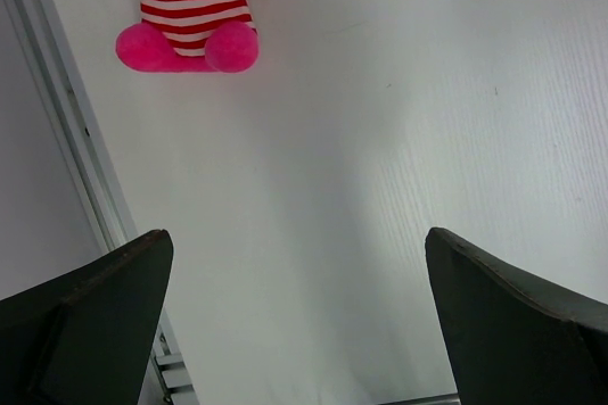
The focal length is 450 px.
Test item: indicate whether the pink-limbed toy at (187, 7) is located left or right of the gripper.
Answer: I'm going with left.
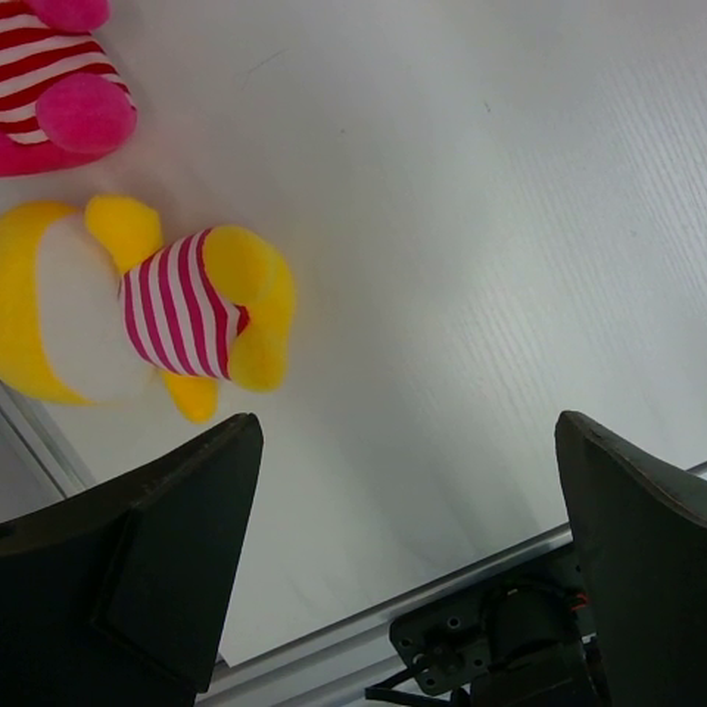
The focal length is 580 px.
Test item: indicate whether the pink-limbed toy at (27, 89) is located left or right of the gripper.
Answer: I'm going with left.
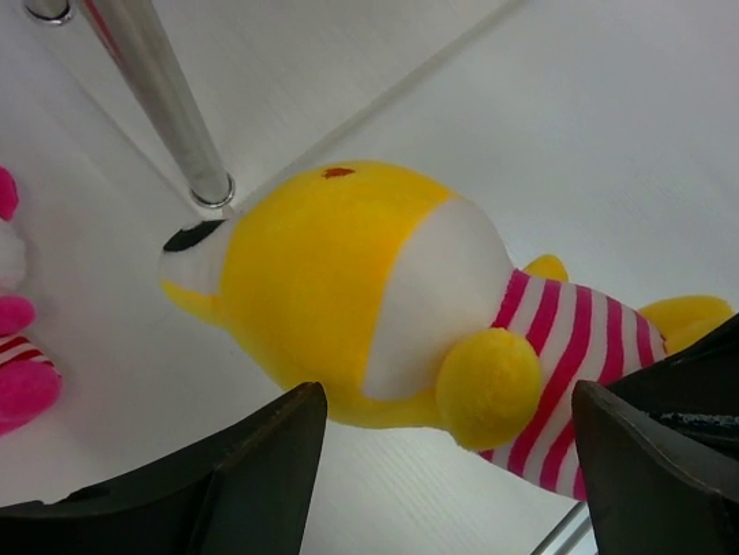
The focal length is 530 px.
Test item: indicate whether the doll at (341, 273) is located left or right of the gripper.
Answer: I'm going with left.
